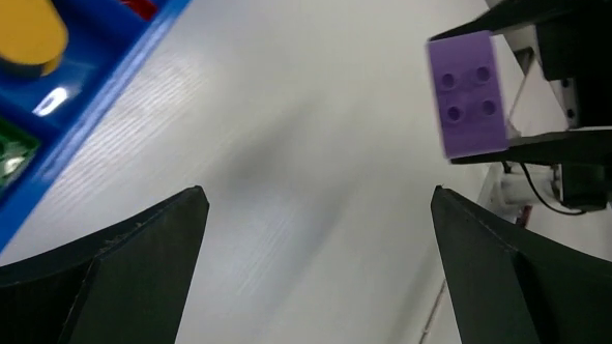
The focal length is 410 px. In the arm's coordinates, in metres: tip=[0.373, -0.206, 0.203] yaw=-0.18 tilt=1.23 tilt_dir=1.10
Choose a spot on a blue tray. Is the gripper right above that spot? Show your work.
Blue tray: at (58, 107)
Where the gripper would land: (159, 226)
Error right in the picture: about -0.074 m
Error up in the picture: about 0.074 m
Picture right, in the arm's axes = (cos(yaw), sin(yaw)) = (cos(-0.18), sin(-0.18)) = (0.984, -0.179)
Picture up, in the arm's axes = (-sin(yaw), cos(yaw)) = (0.179, 0.984)
Move = error right * picture right + error up * picture up = -0.074 * (0.984, -0.179) + 0.074 * (0.179, 0.984) = (-0.060, 0.086) m
New position = tip + move = (0.373, -0.206) + (-0.060, 0.086) = (0.313, -0.120) m
Distance to move = sqrt((-0.060)^2 + 0.086^2) = 0.105 m
Lined up (within 0.02 m)? 0.105 >= 0.02, so no
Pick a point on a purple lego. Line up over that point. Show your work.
Purple lego: at (463, 68)
Where the gripper would land: (159, 226)
Error right in the picture: about 0.075 m
Error up in the picture: about 0.067 m
Picture right, in the arm's axes = (cos(yaw), sin(yaw)) = (cos(-0.18), sin(-0.18)) = (0.984, -0.179)
Picture up, in the arm's axes = (-sin(yaw), cos(yaw)) = (0.179, 0.984)
Move = error right * picture right + error up * picture up = 0.075 * (0.984, -0.179) + 0.067 * (0.179, 0.984) = (0.086, 0.053) m
New position = tip + move = (0.373, -0.206) + (0.086, 0.053) = (0.459, -0.153) m
Distance to move = sqrt(0.086^2 + 0.053^2) = 0.101 m
Lined up before moving (within 0.02 m)? 0.101 >= 0.02, so no
